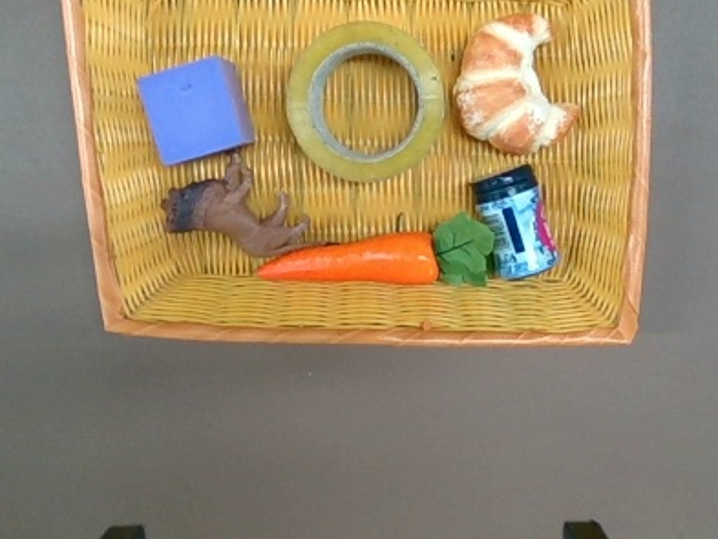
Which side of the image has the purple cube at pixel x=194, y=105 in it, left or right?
Left.
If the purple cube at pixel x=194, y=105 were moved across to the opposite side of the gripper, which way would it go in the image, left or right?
Right.
